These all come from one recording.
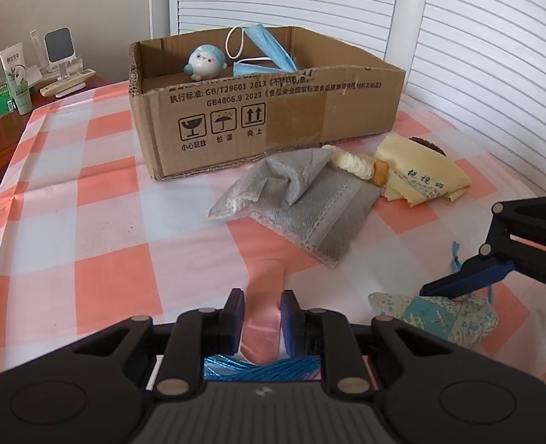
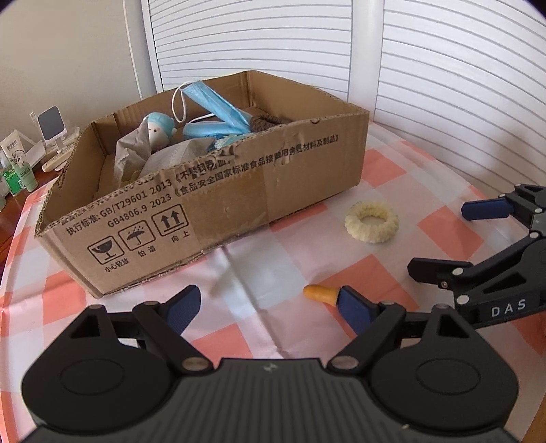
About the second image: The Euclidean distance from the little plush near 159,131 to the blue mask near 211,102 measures 7.1 centimetres.
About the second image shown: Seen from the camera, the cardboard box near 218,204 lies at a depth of 16.3 centimetres.
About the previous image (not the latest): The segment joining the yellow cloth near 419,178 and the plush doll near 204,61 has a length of 28.0 centimetres.
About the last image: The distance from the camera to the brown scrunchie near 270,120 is 26.9 centimetres.
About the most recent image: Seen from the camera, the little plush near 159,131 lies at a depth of 26.2 centimetres.
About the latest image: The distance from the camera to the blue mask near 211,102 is 25.1 centimetres.
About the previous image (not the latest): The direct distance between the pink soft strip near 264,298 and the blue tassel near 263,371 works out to 4.6 centimetres.
